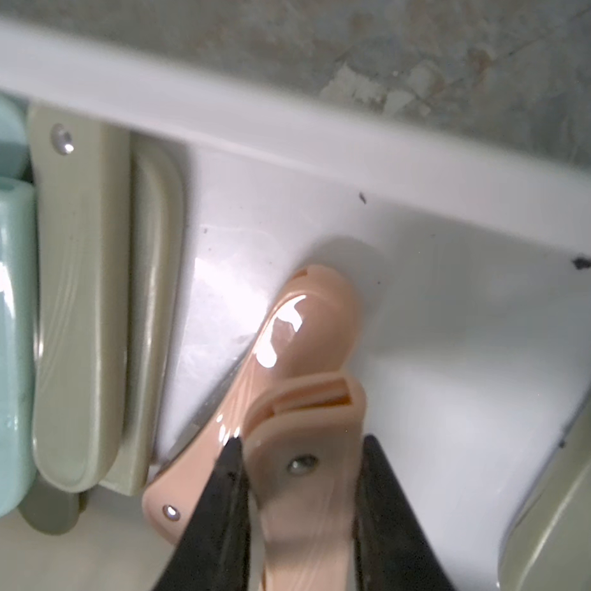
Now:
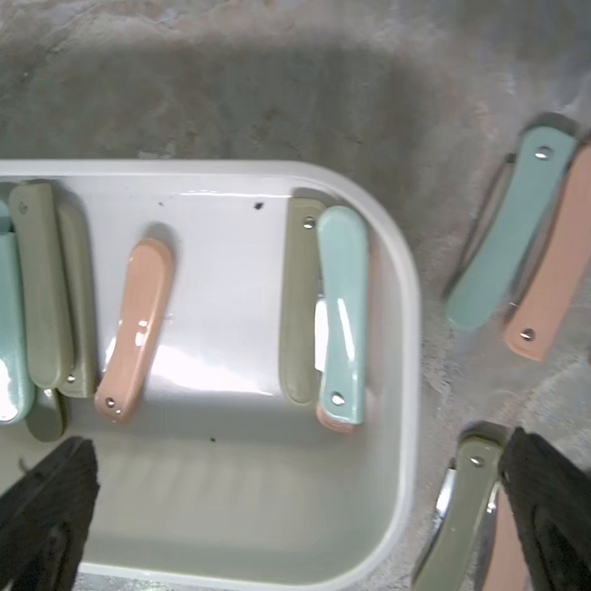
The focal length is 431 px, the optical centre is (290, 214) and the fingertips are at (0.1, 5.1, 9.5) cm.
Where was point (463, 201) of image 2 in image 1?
out of view
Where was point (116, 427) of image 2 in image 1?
[164, 545]
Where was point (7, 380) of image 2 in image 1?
out of view
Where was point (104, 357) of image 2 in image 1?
[175, 430]
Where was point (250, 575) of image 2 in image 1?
out of view
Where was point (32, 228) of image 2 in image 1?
[76, 189]
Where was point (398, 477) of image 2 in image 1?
out of view
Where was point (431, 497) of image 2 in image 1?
out of view
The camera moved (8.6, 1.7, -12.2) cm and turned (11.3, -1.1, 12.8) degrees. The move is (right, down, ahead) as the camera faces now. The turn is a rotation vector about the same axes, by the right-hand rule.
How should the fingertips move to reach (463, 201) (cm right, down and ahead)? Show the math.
In image 1: out of view, so can't triangulate
Depth by eye ≈ 20.7 cm
Right of the camera = (x − centre x) × depth ÷ focal length = (463 − 290) × 20.7 ÷ 431 = 8.3 cm
Down from the camera = (y − centre y) × depth ÷ focal length = (201 − 214) × 20.7 ÷ 431 = -0.6 cm
From the fingertips = (right, down, depth) − fingertips = (8.3, -0.6, 20.7) − (0.1, 5.1, 9.5) = (8.2, -5.7, 11.2) cm
Between the fingers? no
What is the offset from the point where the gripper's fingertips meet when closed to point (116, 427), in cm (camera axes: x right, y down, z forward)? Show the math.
In image 1: (164, 545)
Lens distortion: small
Corrected for the turn = (164, 545) rotated by (-11.3, 1.1, -12.8) degrees = (250, 729)
Disparity in y = 729 − 427 = 302 px
Pixels from centre = 729 − 214 = 515 px
Depth = (focal length × move down − pixels from centre × move ahead) ÷ disparity = (431 × 1.7 − 515 × (-12.2)) ÷ 302 = (732.7 − (-6283)) ÷ 302 = 7015.7 ÷ 302 = 23.2 cm
Right of the camera ≈ -9.4 cm
Down from the camera ≈ 10.7 cm
From the fingertips = (right, down, depth) − fingertips = (-9.4, 10.7, 23.2) − (0.1, 5.1, 9.5) = (-9.5, 5.6, 13.7) cm
Between the fingers? no
